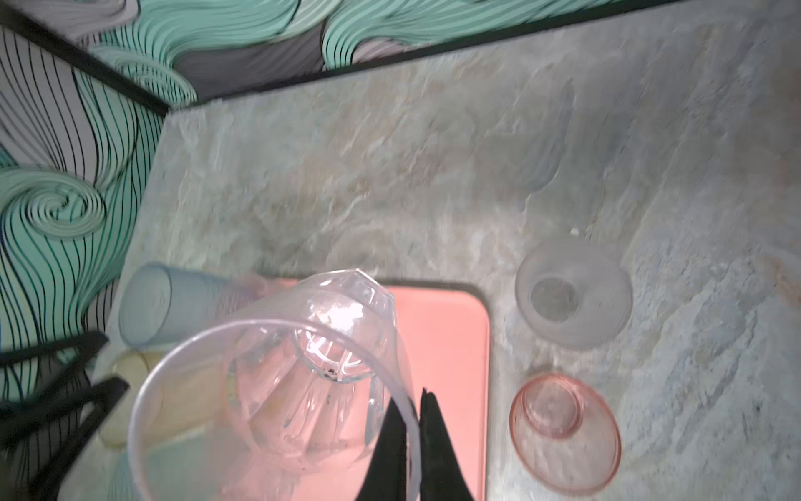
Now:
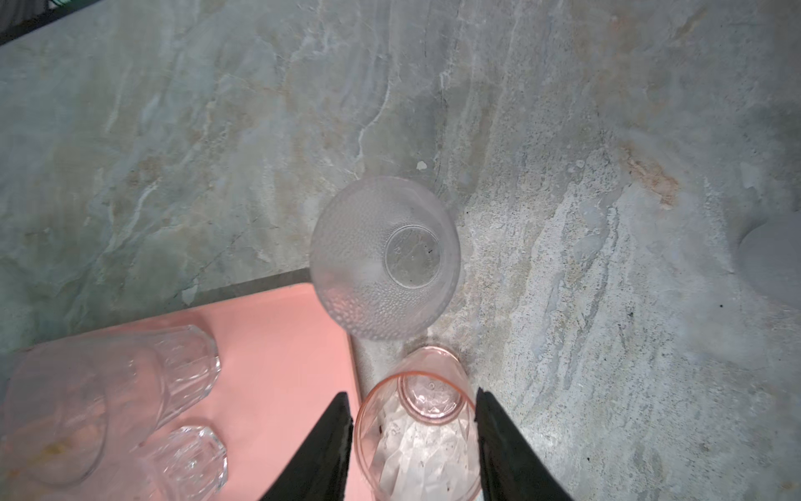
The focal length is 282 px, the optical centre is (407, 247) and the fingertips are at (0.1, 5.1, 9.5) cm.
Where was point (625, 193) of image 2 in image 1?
[767, 301]
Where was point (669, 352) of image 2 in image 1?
[795, 457]
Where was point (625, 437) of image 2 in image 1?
out of view
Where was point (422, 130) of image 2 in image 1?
[581, 206]
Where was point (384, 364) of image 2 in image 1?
[511, 376]
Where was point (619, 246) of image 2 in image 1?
[753, 345]
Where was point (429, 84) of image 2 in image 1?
[594, 173]
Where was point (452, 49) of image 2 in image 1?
[618, 152]
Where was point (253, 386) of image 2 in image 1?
[405, 359]
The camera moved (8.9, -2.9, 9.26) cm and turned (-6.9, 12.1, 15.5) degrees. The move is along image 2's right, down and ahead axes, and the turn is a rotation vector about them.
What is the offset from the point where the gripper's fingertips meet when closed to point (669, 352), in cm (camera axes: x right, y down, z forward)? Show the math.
In image 1: (795, 457)
Lens distortion: small, but non-square pixels can throw off triangulation
Depth ≈ 20.9 cm
Right of the camera ≈ 19.5 cm
Down from the camera ≈ 7.3 cm
Offset = (right, down, depth) - fingertips = (19.5, 7.3, 20.9) - (0.1, 5.1, 9.5) = (19.4, 2.2, 11.4) cm
Between the fingers? no
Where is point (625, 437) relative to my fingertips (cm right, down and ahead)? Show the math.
In image 1: out of view, so can't triangulate
Depth ≈ 21.0 cm
Right of the camera ≈ 16.3 cm
Down from the camera ≈ 13.3 cm
Offset = (right, down, depth) - fingertips = (16.3, 13.3, 21.0) - (0.1, 5.1, 9.5) = (16.2, 8.2, 11.5) cm
Between the fingers? no
